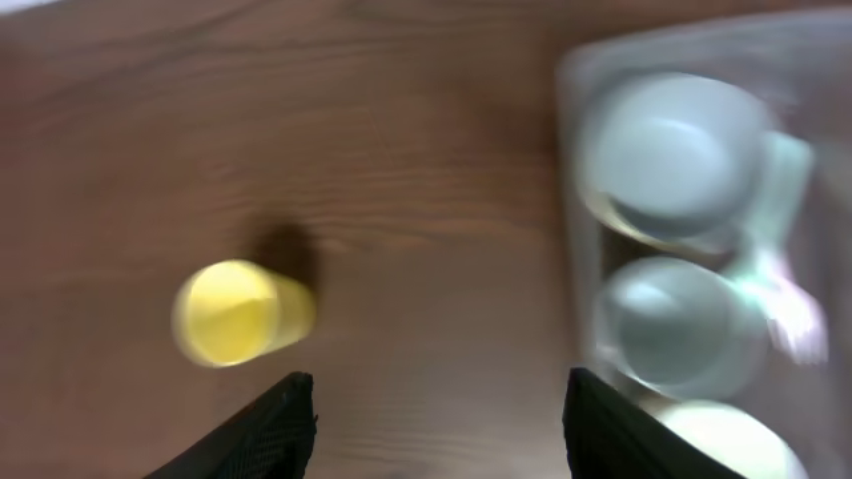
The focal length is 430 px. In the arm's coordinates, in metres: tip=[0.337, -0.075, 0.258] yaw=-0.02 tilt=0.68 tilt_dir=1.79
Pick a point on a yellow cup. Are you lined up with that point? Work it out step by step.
Yellow cup: pixel (240, 310)
Going straight down, the gripper lands at: (489, 346)
Gap right in the image ≈ -0.203 m
Gap up in the image ≈ 0.026 m
Image right, in the arm's axes = (cos(yaw), sin(yaw)) = (cos(-0.02), sin(-0.02)) = (1.000, -0.020)
Image up, in the arm's axes = (-sin(yaw), cos(yaw)) = (0.020, 1.000)
Move = gap right * image right + gap up * image up = -0.203 * (1.000, -0.020) + 0.026 * (0.020, 1.000) = (-0.202, 0.030) m
New position = tip + move = (0.337, -0.075) + (-0.202, 0.030) = (0.135, -0.045) m
Distance to move = sqrt((-0.202)^2 + 0.030^2) = 0.204 m
Lined up (within 0.02 m)? 0.204 >= 0.02, so no
